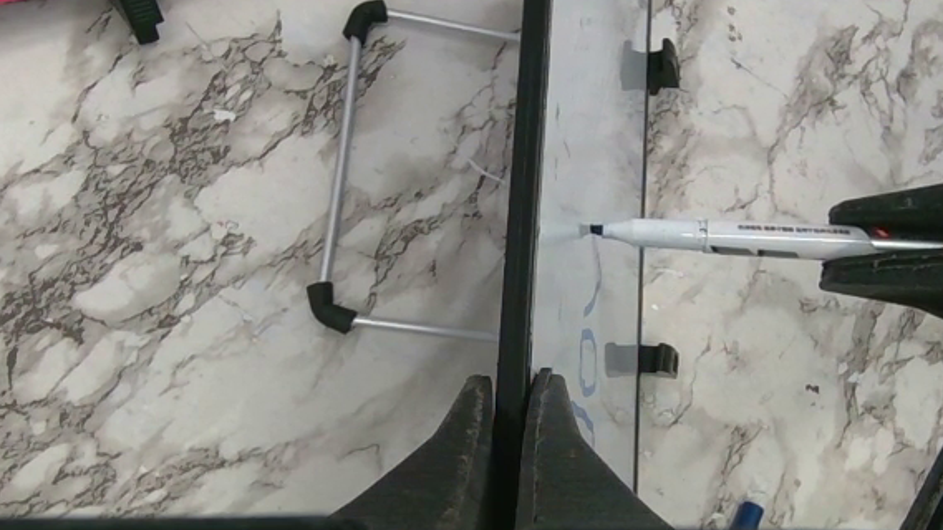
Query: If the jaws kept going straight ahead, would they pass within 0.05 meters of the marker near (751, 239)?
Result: No
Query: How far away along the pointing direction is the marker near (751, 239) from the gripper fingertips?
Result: 0.059 meters
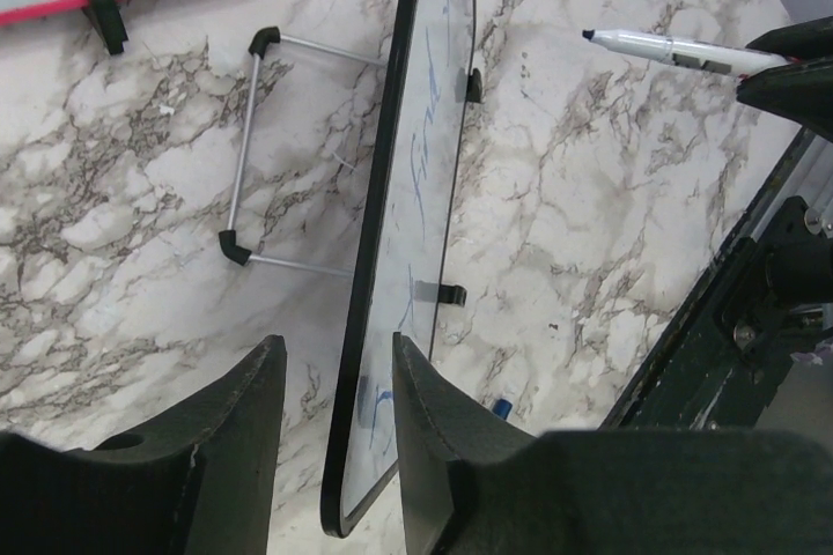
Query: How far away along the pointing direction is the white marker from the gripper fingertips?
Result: 0.104 meters
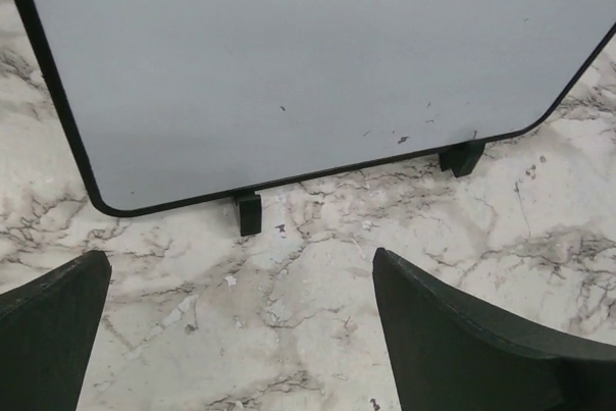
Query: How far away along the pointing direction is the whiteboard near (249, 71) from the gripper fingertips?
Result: 0.085 meters
